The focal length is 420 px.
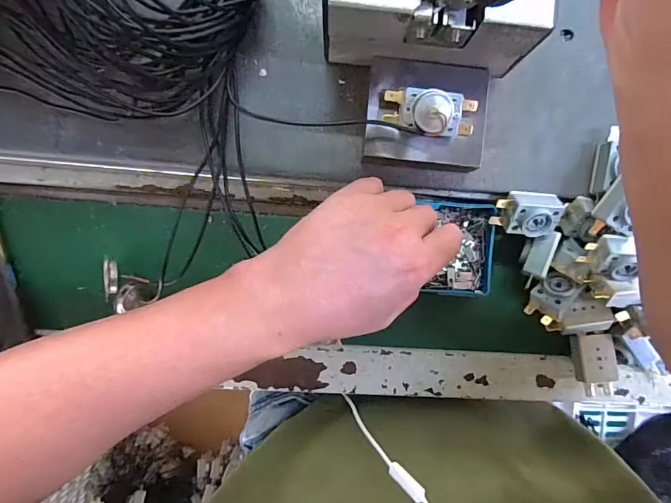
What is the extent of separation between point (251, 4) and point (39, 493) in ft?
0.951

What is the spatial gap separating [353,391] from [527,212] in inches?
7.67

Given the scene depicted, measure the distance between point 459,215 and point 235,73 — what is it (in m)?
0.192

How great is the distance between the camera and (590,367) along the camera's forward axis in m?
0.324

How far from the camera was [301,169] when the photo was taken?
0.313 meters

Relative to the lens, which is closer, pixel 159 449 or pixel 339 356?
pixel 339 356

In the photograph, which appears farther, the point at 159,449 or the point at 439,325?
the point at 159,449

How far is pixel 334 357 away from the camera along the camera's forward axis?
34.2 cm

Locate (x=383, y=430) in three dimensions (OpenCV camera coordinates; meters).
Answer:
(0.041, 0.150, 0.353)

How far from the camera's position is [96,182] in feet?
1.093

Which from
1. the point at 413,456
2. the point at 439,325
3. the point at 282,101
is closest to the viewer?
the point at 282,101

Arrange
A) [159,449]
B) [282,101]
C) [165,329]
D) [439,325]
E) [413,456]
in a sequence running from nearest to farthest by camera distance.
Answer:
[165,329] < [282,101] < [413,456] < [439,325] < [159,449]

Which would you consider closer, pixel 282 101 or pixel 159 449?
pixel 282 101

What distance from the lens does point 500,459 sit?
332 mm

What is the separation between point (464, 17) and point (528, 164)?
0.125 meters

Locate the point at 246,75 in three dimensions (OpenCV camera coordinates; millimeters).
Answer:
(-61, -123, 300)

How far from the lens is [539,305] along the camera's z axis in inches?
12.78

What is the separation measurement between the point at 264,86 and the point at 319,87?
3.8 cm

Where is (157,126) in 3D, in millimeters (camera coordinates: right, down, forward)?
(-121, -86, 298)

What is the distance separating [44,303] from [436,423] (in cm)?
33.4

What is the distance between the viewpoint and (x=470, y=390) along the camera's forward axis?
13.64 inches

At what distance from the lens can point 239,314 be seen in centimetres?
22.0

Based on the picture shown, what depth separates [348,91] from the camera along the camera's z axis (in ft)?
0.993
